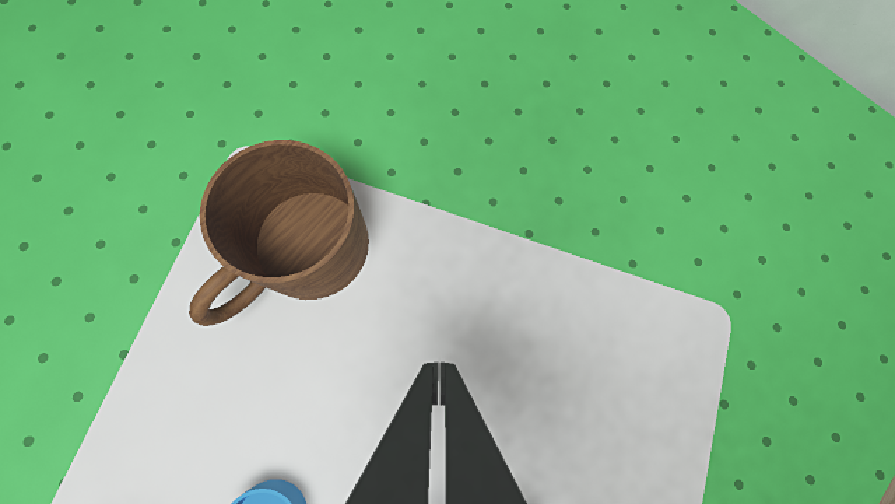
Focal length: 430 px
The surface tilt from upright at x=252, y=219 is 1 deg.
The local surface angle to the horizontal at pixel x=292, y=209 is 0 deg.
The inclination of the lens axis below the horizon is 76 deg.
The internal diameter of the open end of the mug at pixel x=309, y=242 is 0.078 m.
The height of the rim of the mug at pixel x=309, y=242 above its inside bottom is 0.074 m.
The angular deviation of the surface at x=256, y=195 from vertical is 1 deg.
